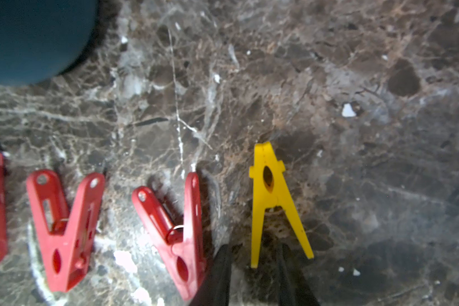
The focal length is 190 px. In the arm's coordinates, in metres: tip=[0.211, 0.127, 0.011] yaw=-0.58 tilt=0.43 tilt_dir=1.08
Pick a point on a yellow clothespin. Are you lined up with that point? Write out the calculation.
Yellow clothespin: pixel (273, 197)
Going straight down, the gripper lands at: (253, 250)
Offset right in the image ≈ 0.009 m
Offset up in the image ≈ 0.028 m
Image right, in the arm's axes = (cos(yaw), sin(yaw)) = (cos(-0.58), sin(-0.58)) = (0.836, -0.548)
Image up, in the arm's axes = (-sin(yaw), cos(yaw)) = (0.548, 0.836)
Move = offset right · image right + offset up · image up = 0.009 · (0.836, -0.548) + 0.028 · (0.548, 0.836) = (0.023, 0.018) m
New position = tip + move = (0.211, 0.127) + (0.023, 0.018) = (0.234, 0.145) m
Length of the move = √(0.023² + 0.018²) = 0.029 m
Lined up (within 0.02 m)? 0.029 ≥ 0.02, so no
